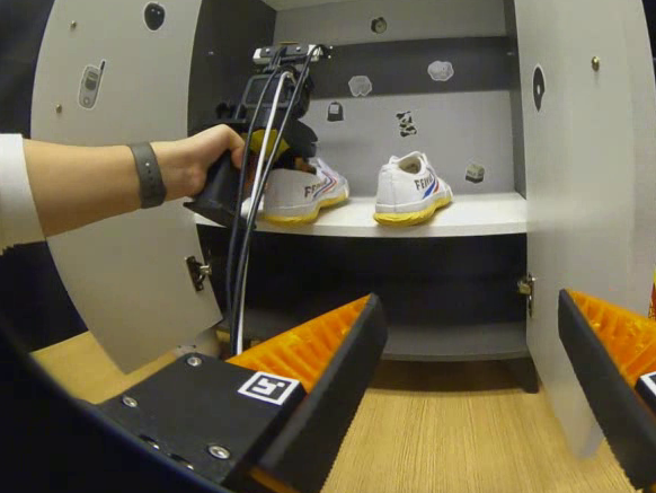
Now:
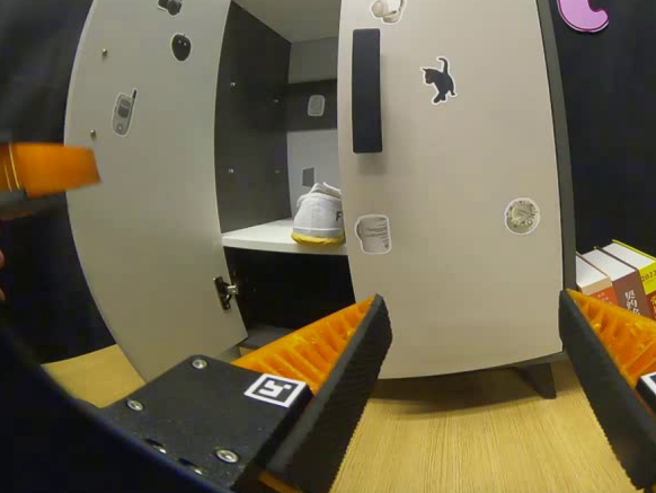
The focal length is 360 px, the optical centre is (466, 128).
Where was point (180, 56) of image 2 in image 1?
[153, 26]
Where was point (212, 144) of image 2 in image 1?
[186, 117]
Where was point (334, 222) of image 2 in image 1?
[304, 199]
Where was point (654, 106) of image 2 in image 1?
hidden
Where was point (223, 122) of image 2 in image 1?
[199, 93]
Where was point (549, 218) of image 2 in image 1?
moved
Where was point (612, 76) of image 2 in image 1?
hidden
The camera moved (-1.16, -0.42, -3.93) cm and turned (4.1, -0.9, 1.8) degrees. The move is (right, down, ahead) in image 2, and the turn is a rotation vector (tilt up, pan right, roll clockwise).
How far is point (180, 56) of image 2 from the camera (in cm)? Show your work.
Match in image 1: (153, 26)
Lens distortion: too large to triangulate
Depth by eye ≈ 37.3 cm
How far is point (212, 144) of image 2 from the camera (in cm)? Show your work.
Match in image 1: (186, 117)
Lens distortion: too large to triangulate
Depth by eye ≈ 45.0 cm
